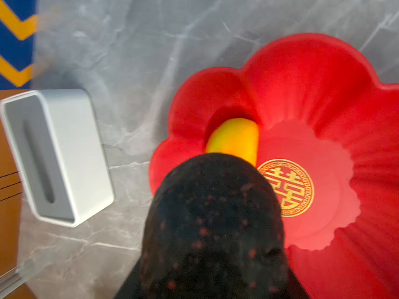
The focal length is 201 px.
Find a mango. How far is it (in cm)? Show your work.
Position in the image: (234, 139)
Opposite edges: (213, 132), (258, 145)
Size in pixels = sqrt((258 - 213)^2 + (145 - 132)^2) = 47 px
Real size: about 4.3 cm
Depth = focal length * real size / size in pixels = 201 * 4.3 / 47 = 18.4 cm
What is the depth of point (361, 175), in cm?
17.0
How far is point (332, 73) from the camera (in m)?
0.136
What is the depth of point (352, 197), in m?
0.180
